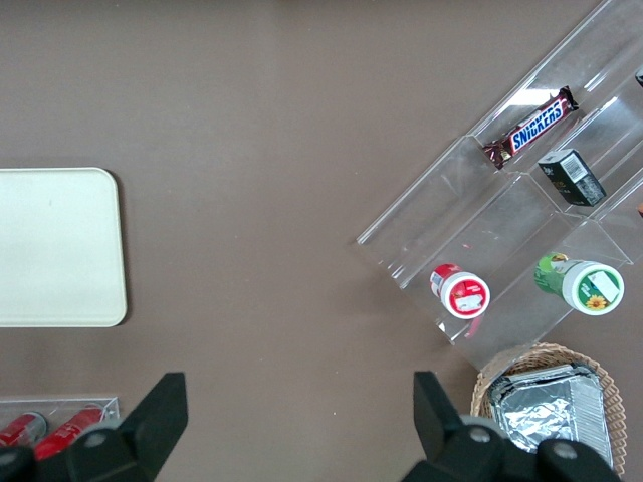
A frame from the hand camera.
Checking: how far is pixel (263,359) from my camera right now? Tell me briefly.
=> Estimated at 0.651 m.
Estimate the distance that separates pixel (259,131) and pixel (166,398). Tell me briefly.
=> Around 0.527 m.
Is it pixel (482,211) or pixel (166,398) that's farther from the camera? Answer in a sentence.
=> Pixel (482,211) is further away.
distance camera pixel (270,400)
Tell me briefly.
=> 0.660 m, roughly.
how far away is pixel (356,146) from the camera in this shot
Answer in a sentence.
=> Its depth is about 0.601 m.
Could you tell me how far apart pixel (270,400) and pixel (482,211) really are? Answer in a sentence.
=> I'd say 0.453 m.
How far is it from pixel (212,295) over to pixel (356,146)? Tell me briefly.
=> Approximately 0.327 m.
